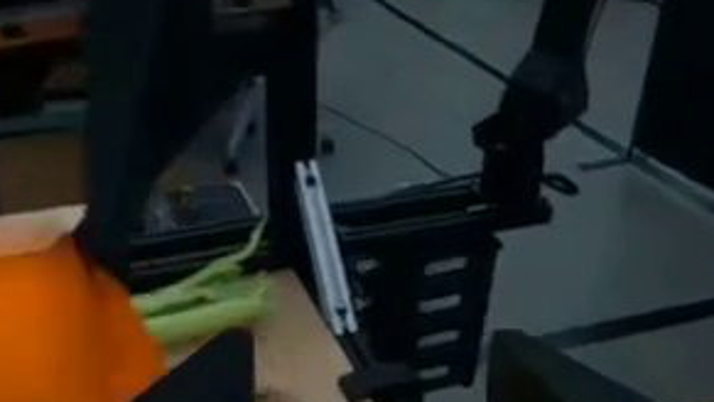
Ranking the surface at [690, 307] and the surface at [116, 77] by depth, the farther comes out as the surface at [690, 307].
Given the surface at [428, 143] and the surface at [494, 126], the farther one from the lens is the surface at [428, 143].
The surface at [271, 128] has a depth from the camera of 68 cm.
